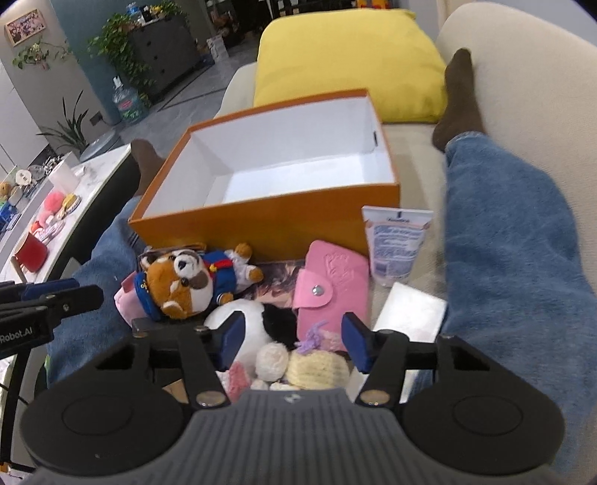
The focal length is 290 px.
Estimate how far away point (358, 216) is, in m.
0.265
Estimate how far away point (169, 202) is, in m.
0.373
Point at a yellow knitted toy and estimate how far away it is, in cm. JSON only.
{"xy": [317, 368], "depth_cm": 21.5}
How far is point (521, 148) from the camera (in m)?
0.283
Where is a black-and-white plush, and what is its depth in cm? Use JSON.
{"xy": [258, 325], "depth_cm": 24.2}
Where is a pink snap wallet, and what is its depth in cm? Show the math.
Position in the image: (330, 287)
Edges: (295, 290), (367, 303)
Size in pixels = sqrt((367 - 295)^2 + (303 - 290)^2) = 73 px
Physical size ≈ 7.4 cm
Distance = focal length * physical size / size in pixels = 290 * 7.4 / 73 = 29.4 cm
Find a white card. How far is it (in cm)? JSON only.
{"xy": [410, 312], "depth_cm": 24.2}
